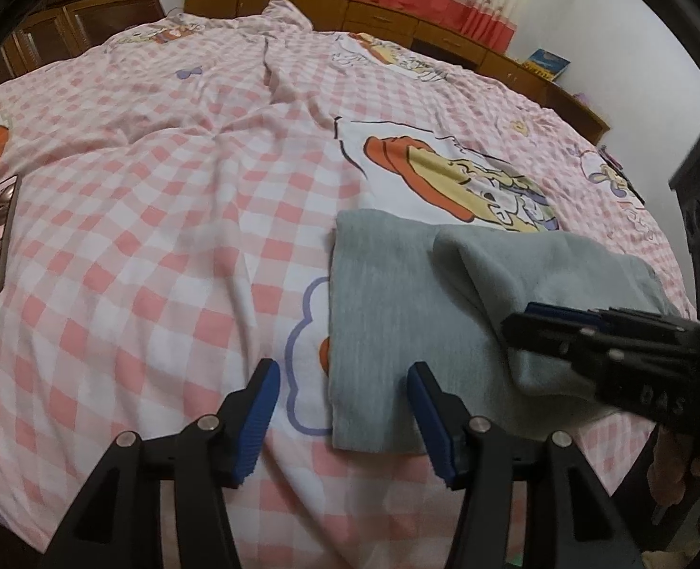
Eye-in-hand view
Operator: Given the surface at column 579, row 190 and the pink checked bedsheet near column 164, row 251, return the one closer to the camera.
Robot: The pink checked bedsheet near column 164, row 251.
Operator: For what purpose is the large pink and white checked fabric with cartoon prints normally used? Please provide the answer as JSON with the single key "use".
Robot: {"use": "covering a bed"}
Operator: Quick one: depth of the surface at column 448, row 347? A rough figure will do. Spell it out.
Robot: Fourteen centimetres.
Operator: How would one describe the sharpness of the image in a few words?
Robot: Somewhat soft and slightly blurred
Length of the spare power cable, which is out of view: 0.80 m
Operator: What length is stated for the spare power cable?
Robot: The stated length of the spare power cable is 0.80 m.
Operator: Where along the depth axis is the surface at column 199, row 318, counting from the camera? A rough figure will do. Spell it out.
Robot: Twelve centimetres.
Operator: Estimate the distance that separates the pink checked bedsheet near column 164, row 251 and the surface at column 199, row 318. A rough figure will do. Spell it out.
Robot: Five centimetres.
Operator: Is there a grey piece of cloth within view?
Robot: Yes, a grey piece of cloth is within view.
